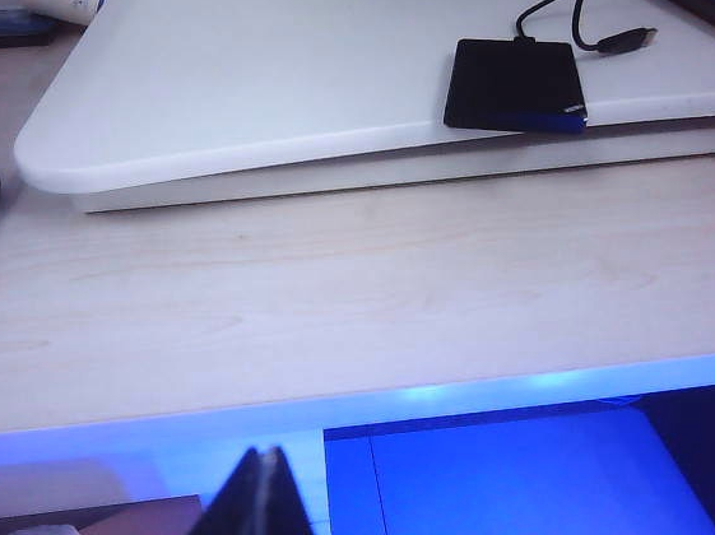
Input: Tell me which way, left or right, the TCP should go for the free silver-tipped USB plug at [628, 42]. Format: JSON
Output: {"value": "right"}
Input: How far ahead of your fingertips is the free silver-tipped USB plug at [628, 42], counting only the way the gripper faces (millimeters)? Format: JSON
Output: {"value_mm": 371}
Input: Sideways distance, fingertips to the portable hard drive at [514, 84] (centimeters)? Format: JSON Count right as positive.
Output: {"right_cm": 12.3}
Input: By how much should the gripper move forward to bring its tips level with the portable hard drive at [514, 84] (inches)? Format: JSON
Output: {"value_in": 11.5}
